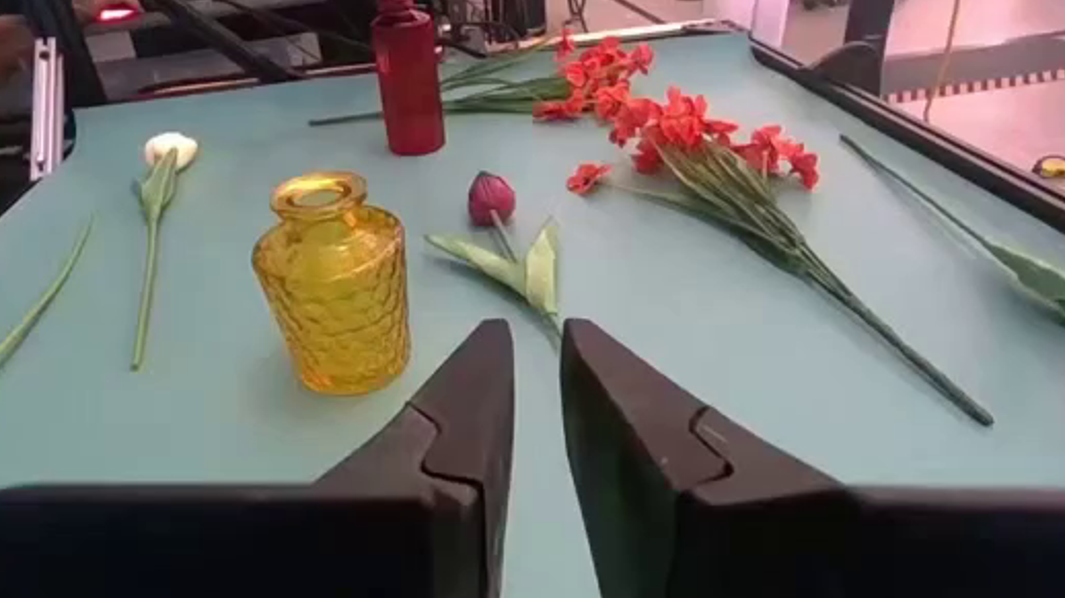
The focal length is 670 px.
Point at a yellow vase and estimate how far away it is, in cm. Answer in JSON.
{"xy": [327, 257], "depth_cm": 30.0}
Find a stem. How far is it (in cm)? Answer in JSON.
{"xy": [153, 231], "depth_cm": 49.7}
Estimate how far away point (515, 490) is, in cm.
28.3
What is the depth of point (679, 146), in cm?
48.7
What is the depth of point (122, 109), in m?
0.711
